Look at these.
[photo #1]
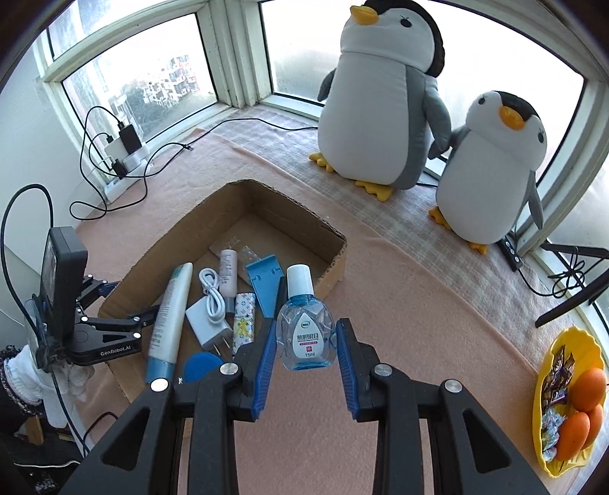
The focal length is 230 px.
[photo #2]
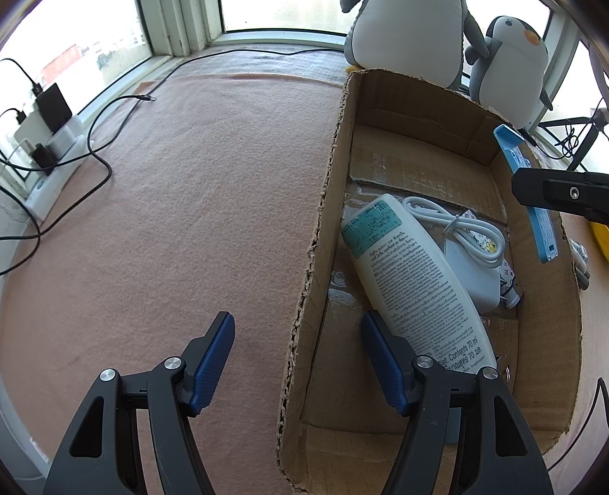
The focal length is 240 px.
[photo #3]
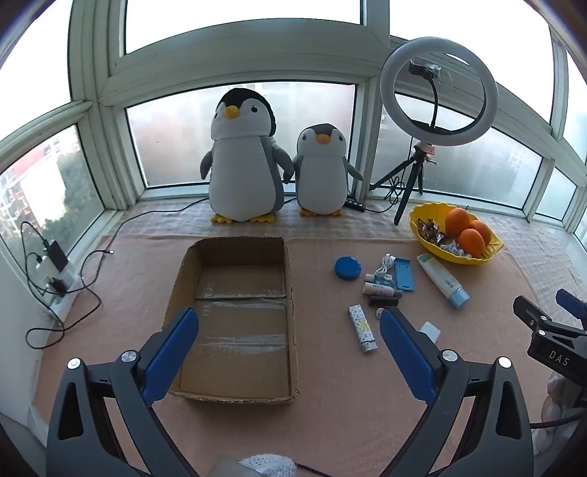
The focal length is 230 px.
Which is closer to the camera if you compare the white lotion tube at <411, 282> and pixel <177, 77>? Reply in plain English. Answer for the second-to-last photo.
The white lotion tube at <411, 282> is closer to the camera.
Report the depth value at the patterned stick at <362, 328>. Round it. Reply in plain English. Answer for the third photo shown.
0.31 m from the camera.
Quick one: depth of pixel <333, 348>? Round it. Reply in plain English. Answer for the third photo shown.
About 0.30 m.
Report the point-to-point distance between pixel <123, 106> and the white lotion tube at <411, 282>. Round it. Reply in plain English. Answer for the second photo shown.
Looks like 0.44 m.
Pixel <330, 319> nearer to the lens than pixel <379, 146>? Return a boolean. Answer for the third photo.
True
